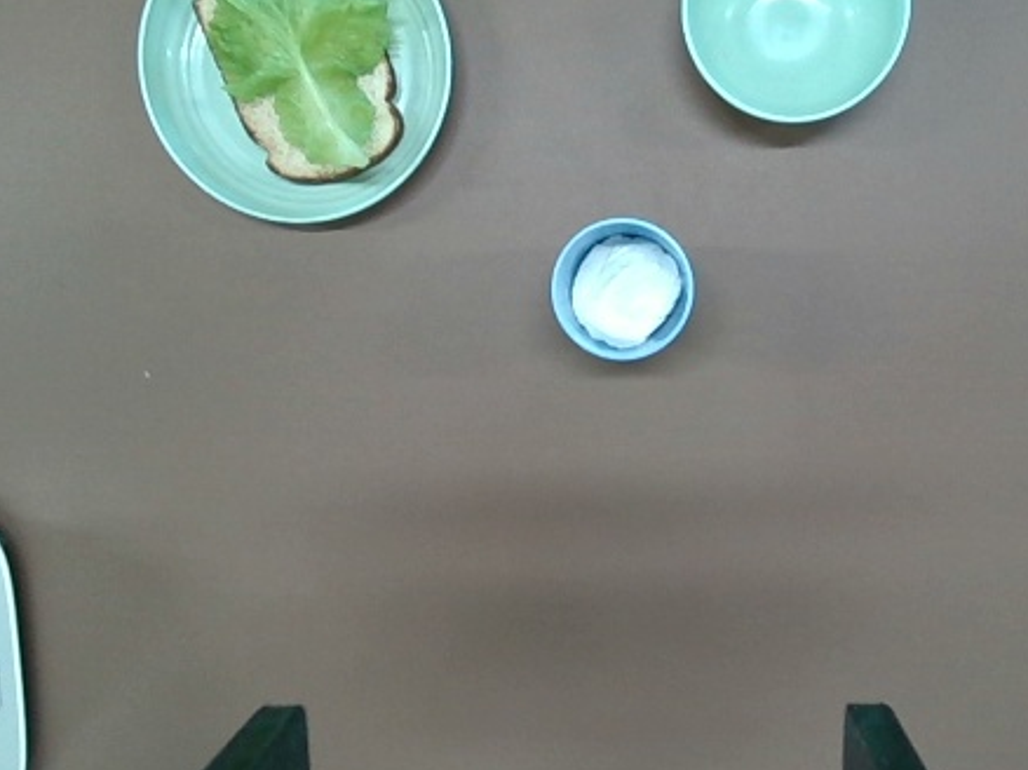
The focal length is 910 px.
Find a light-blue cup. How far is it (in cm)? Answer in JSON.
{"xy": [616, 228], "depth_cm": 54.5}
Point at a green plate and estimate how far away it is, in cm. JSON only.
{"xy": [193, 113], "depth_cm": 58.5}
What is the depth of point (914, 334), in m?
0.609
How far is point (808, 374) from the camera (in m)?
0.613
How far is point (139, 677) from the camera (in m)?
0.644
